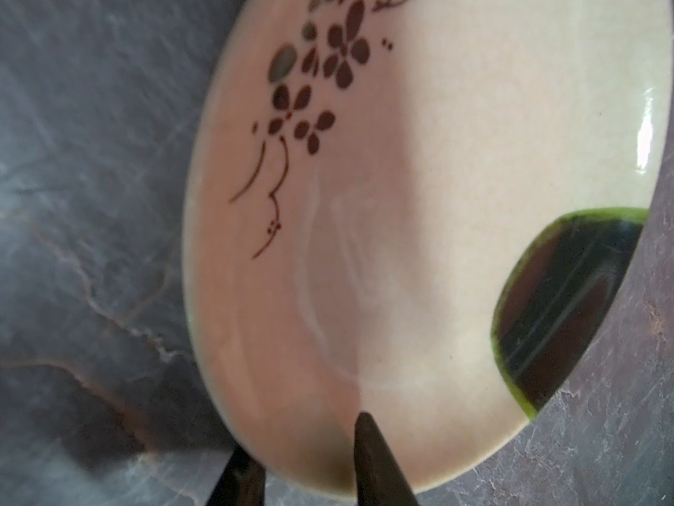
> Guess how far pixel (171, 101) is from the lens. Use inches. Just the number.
2.4
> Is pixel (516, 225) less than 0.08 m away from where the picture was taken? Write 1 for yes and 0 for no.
0
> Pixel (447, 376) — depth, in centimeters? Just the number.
12.4
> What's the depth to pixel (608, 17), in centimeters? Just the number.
11.3
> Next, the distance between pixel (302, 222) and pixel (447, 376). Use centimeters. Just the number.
7.8
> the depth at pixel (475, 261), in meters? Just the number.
0.116
